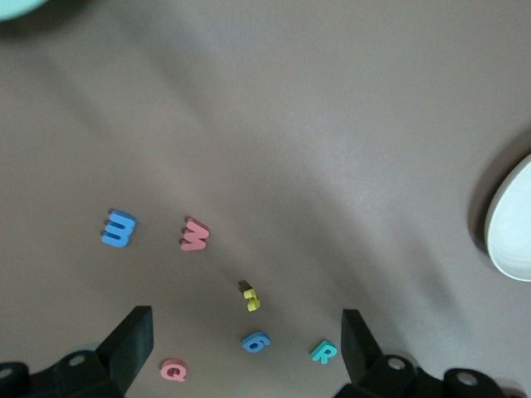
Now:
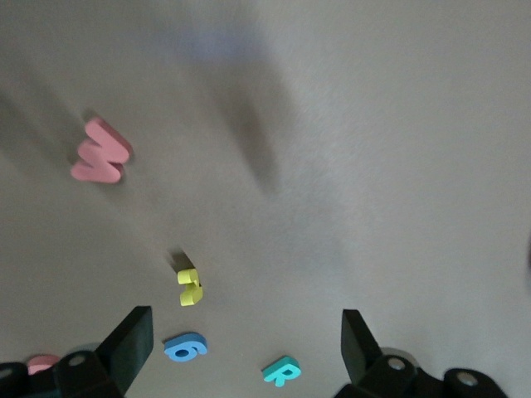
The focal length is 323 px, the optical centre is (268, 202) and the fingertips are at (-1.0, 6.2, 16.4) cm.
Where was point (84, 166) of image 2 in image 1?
[187, 243]
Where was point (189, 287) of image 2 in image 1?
[251, 300]
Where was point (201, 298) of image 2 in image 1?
[259, 306]
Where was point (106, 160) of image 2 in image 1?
[198, 238]
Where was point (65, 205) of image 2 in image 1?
[178, 265]
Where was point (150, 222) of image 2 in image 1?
[223, 266]
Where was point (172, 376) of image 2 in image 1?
[250, 363]
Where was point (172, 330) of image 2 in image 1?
[245, 331]
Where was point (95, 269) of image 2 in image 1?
[195, 298]
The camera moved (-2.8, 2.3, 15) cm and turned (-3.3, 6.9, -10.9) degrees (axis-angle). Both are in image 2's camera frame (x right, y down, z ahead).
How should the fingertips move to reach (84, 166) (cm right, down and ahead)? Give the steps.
Same point in image 1: (187, 243)
Lens distortion: small
Without the rotation = (187, 243) rotated by (3.3, -6.9, 10.9) degrees = (140, 205)
Disparity in x = 140 − 84 = 56 px
Pixels from centre = 140 − 268 = -128 px
Depth = (focal length × move right − pixels from centre × move ahead) / disparity = (323 × (-2.8) − (-128) × 15) / 56 = (-904.4 − (-1920)) / 56 = 1015.6 / 56 = 18.1 cm
Right of the camera = (x − centre x) × depth / focal length = (84 − 268) × 18.1 / 323 = -10.3 cm
Down from the camera = (y − centre y) × depth / focal length = (166 − 202) × 18.1 / 323 = -2.0 cm
Offset = (right, down, depth) − fingertips = (-10.3, -2.0, 18.1) − (-1.0, 6.2, 16.4) = (-9.3, -8.2, 1.7) cm
Between the fingers? no
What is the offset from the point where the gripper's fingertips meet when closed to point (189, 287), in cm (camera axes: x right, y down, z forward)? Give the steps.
Same point in image 1: (251, 300)
Lens distortion: small
Without the rotation = (251, 300) rotated by (3.3, -6.9, 10.9) degrees = (196, 273)
Disparity in y = 273 − 287 = -14 px
Pixels from centre = 273 − 202 = 71 px
Depth = (focal length × move down − pixels from centre × move ahead) / disparity = (323 × 2.3 − 71 × 15) / (-14) = (742.9 − 1065) / (-14) = -322.1 / (-14) = 23.0 cm
Right of the camera = (x − centre x) × depth / focal length = (189 − 268) × 23.0 / 323 = -5.6 cm
Down from the camera = (y − centre y) × depth / focal length = (287 − 202) × 23.0 / 323 = 6.1 cm
Offset = (right, down, depth) − fingertips = (-5.6, 6.1, 23.0) − (-1.0, 6.2, 16.4) = (-4.6, -0.1, 6.6) cm
Between the fingers? no
